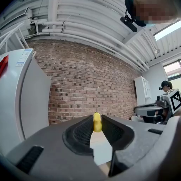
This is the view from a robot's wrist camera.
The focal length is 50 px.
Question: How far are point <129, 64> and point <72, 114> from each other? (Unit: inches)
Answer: 92.3

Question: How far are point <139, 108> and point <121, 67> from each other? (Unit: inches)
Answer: 62.7

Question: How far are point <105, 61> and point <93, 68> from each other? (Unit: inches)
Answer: 16.9

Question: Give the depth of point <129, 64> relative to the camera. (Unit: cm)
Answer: 157.5

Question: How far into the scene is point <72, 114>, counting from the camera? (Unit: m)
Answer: 0.758

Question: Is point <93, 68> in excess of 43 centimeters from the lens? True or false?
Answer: True.

